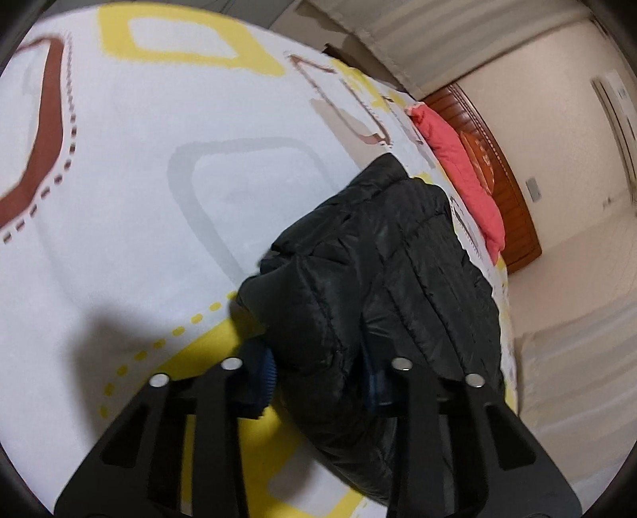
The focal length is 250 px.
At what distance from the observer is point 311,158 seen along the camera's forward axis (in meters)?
0.213

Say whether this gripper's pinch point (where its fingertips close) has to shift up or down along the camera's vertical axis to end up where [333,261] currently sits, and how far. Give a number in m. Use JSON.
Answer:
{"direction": "up", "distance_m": 0.033}

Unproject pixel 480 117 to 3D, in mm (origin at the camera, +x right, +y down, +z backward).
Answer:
(1022, -883, -1107)

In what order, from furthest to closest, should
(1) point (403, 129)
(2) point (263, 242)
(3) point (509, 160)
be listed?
(3) point (509, 160)
(1) point (403, 129)
(2) point (263, 242)

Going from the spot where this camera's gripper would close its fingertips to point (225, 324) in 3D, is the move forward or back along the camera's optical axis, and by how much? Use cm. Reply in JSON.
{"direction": "back", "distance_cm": 2.2}

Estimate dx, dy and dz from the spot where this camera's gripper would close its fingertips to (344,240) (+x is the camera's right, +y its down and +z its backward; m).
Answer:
(0.015, -0.045, -0.005)

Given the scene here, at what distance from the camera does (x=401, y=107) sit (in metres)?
0.898

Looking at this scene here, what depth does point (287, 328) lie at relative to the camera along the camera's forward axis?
3.78 inches

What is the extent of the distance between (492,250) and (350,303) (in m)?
1.189

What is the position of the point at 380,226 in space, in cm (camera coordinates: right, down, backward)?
(4.3, -2.1, -16.5)

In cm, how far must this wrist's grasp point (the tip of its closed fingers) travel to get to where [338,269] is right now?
3.4

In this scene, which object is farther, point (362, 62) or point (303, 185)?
point (362, 62)

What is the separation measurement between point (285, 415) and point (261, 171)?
0.506 feet

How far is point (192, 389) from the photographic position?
6.4 centimetres

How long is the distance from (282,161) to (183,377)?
0.533 feet

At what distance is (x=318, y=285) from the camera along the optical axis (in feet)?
0.331

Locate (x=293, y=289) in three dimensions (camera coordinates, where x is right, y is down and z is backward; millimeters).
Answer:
(-10, 13, -97)

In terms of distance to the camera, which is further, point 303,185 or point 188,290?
point 303,185

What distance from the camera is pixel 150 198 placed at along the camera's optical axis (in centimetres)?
10.1

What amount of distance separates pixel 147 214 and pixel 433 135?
1161 mm

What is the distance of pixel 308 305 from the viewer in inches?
3.71

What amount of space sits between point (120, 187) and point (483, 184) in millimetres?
1332

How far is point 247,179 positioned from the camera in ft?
0.493

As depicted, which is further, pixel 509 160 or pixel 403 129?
pixel 509 160

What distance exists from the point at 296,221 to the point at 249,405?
12.6cm

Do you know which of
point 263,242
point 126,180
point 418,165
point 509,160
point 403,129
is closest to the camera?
point 126,180

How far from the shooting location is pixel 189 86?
14.1 centimetres
